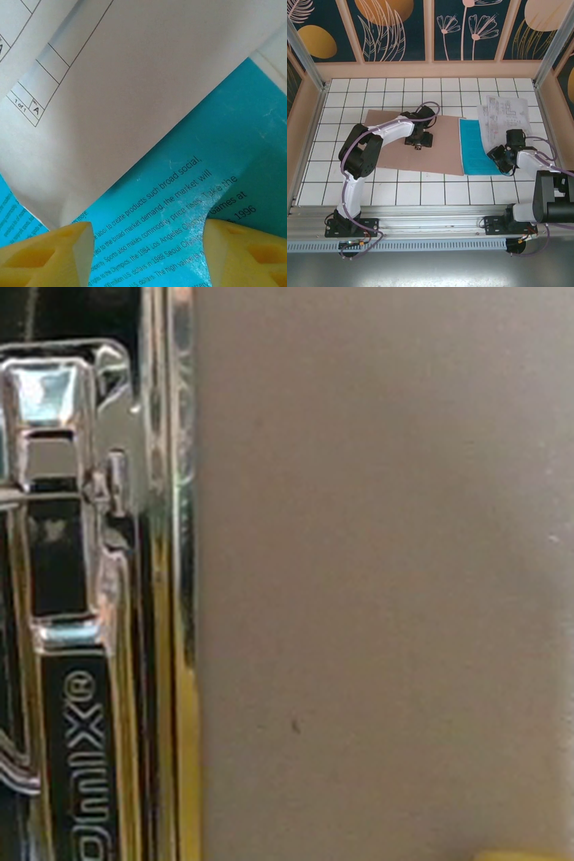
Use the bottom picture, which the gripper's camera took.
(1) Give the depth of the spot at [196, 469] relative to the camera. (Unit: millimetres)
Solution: 84 mm
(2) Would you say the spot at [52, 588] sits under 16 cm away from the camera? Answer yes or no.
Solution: yes
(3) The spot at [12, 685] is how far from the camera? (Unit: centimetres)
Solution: 8 cm
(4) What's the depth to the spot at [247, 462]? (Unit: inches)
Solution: 3 in
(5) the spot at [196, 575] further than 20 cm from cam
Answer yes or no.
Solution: no
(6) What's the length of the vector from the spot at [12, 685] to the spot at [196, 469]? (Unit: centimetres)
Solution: 2 cm
